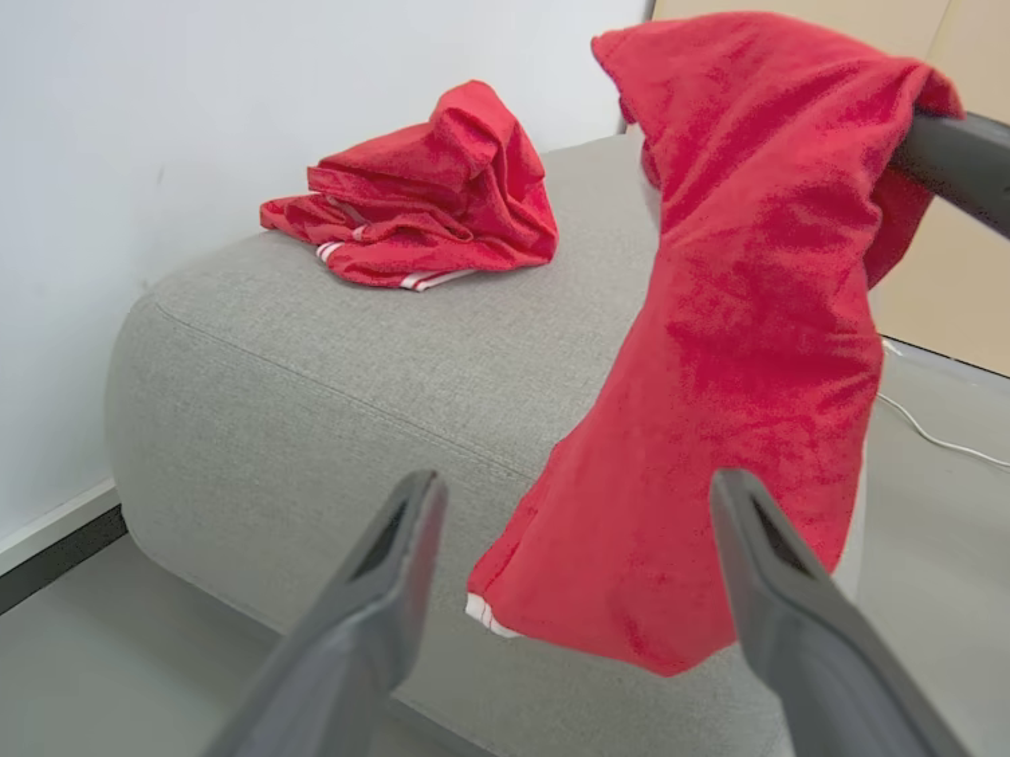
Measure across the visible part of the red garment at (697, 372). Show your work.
Physical span ~ 22.2 cm
Edge pixels: (619, 657), (794, 20)
Span in pixels = sqrt((794 - 619)**2 + (657 - 20)**2) = 661 px
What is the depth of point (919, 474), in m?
1.139
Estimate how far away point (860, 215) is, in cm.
17.1
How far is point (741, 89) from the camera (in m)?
0.194
